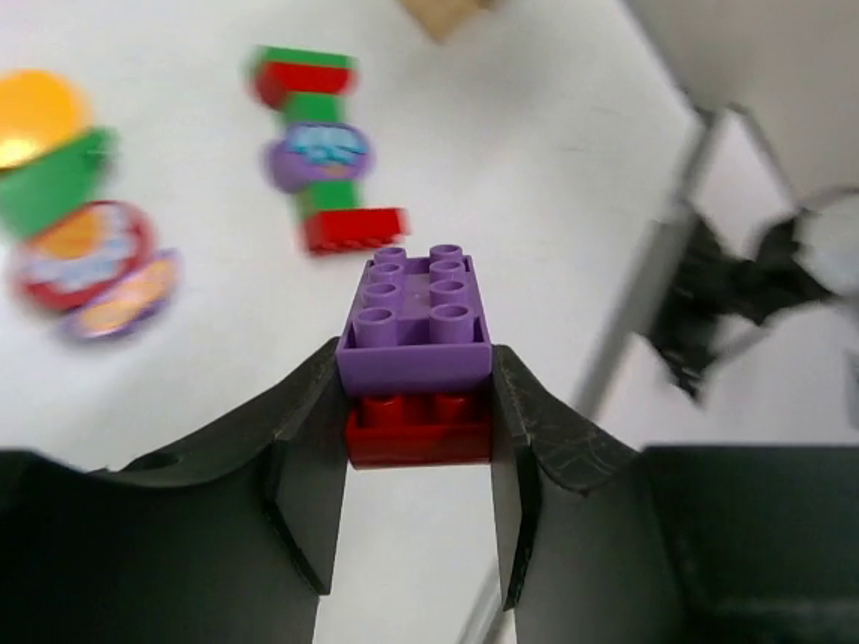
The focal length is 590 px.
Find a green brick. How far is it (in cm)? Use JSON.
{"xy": [325, 194], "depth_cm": 37.1}
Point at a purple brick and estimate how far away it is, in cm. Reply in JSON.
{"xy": [415, 337], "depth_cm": 13.4}
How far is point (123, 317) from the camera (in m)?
0.29
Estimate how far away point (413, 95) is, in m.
0.47
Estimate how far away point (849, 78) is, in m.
0.70
